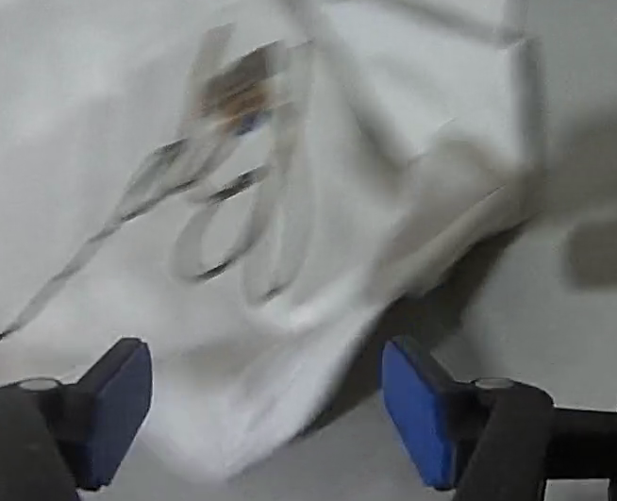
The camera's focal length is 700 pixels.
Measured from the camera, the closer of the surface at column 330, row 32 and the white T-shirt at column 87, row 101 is the surface at column 330, row 32.
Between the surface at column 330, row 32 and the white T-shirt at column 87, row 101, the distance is 18.1 cm.
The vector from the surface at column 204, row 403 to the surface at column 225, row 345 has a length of 2.7 cm.
